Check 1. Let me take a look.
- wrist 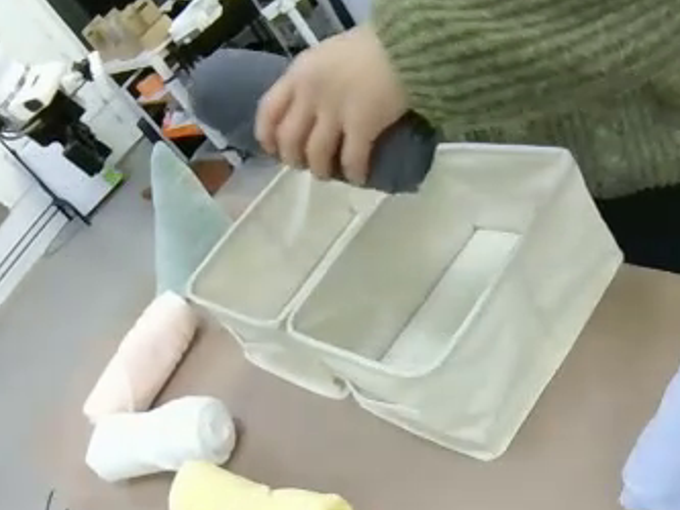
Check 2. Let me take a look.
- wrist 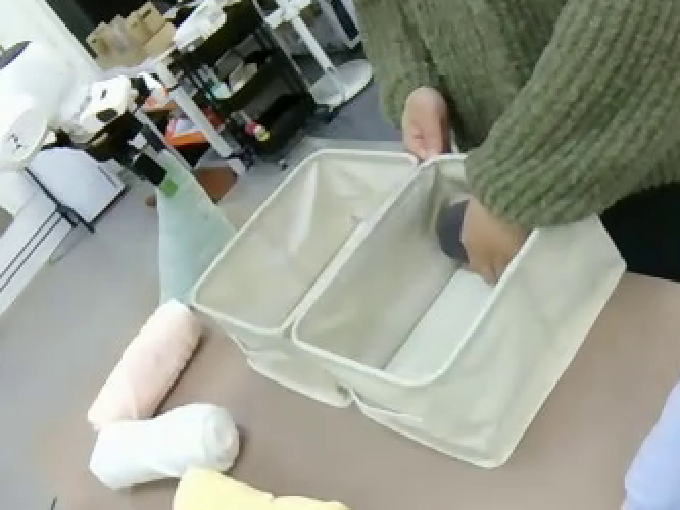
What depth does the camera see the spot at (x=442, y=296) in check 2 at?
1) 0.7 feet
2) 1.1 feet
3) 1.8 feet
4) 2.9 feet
4) 2.9 feet
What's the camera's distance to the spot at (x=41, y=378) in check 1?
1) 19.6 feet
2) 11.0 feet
2) 11.0 feet
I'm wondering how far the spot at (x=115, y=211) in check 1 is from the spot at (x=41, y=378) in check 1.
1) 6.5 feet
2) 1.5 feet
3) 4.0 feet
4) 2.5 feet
3) 4.0 feet
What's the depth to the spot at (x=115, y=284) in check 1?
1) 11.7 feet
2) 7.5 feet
1) 11.7 feet
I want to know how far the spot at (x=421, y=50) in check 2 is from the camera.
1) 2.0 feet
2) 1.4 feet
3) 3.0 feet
3) 3.0 feet
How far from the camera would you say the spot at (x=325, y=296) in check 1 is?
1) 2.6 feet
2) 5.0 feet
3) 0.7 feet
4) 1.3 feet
1) 2.6 feet
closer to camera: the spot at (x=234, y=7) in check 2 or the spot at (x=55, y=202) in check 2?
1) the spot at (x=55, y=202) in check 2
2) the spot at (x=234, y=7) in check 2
2) the spot at (x=234, y=7) in check 2
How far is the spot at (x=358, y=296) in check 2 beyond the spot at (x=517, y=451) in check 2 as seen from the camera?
0.5 feet.
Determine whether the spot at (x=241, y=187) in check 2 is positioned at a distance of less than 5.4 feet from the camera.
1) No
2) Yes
1) No
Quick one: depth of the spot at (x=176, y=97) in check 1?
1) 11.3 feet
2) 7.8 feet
1) 11.3 feet
